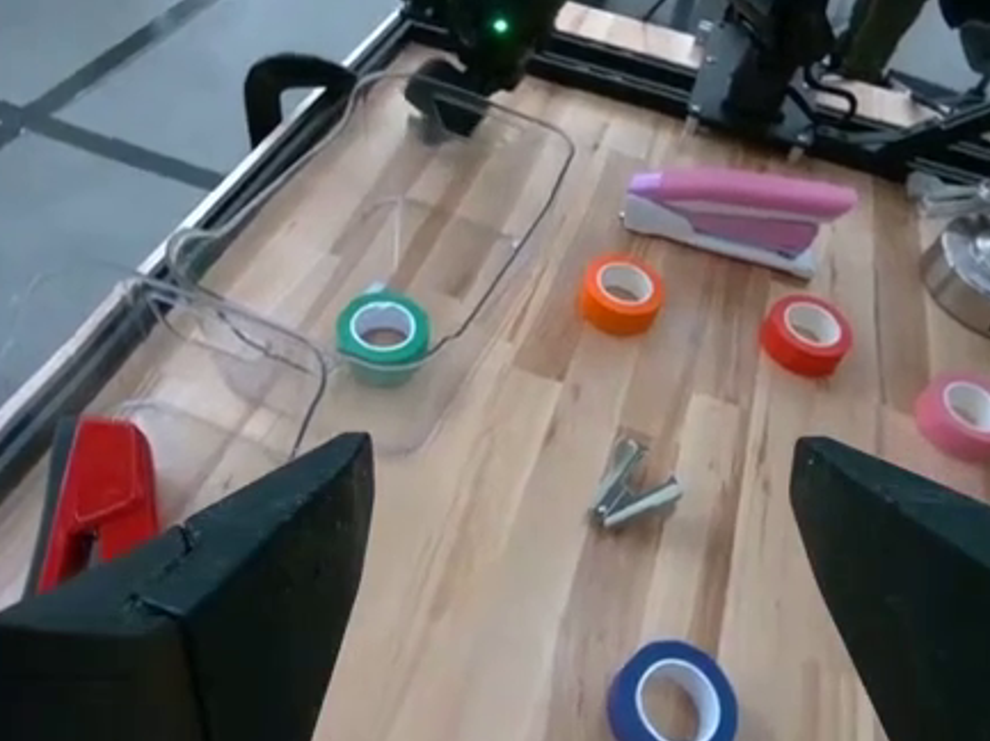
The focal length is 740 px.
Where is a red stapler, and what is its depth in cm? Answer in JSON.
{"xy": [99, 515], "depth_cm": 36.1}
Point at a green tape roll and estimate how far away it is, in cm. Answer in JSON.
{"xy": [385, 335], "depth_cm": 49.8}
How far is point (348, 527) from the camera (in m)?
0.093
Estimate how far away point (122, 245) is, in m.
1.715
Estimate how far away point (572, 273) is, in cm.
59.3
